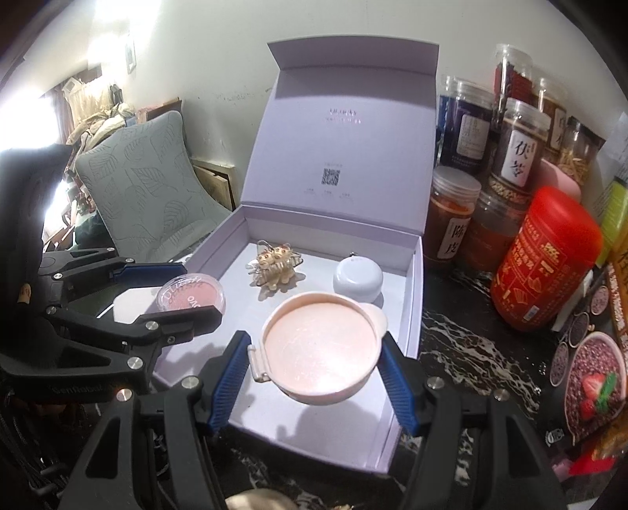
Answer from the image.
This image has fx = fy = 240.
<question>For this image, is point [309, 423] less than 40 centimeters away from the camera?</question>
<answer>yes</answer>
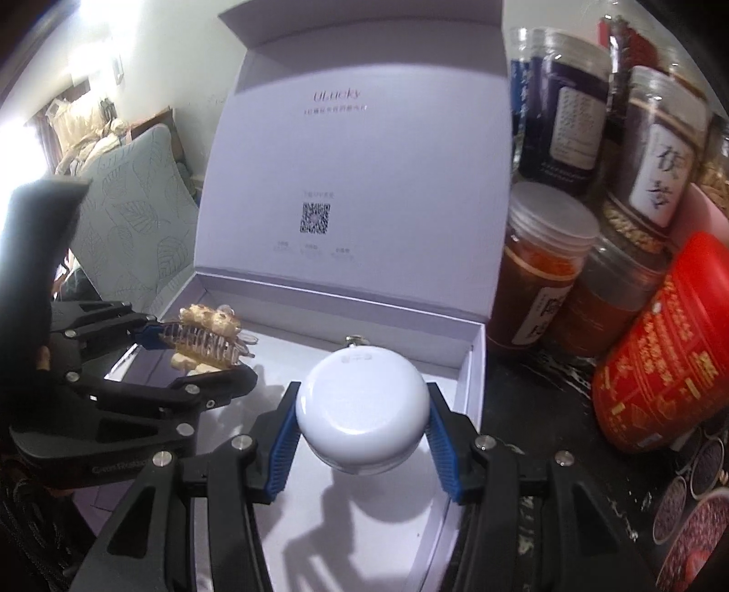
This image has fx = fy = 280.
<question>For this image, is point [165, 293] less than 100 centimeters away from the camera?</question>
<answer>yes</answer>
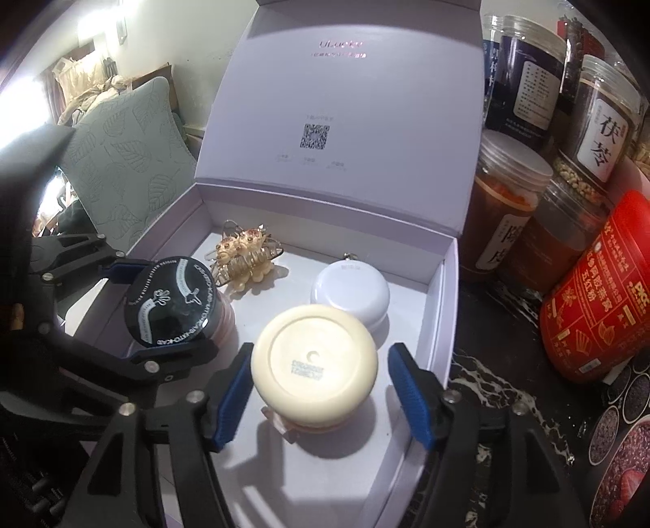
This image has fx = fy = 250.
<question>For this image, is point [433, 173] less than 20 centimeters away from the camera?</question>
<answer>yes</answer>
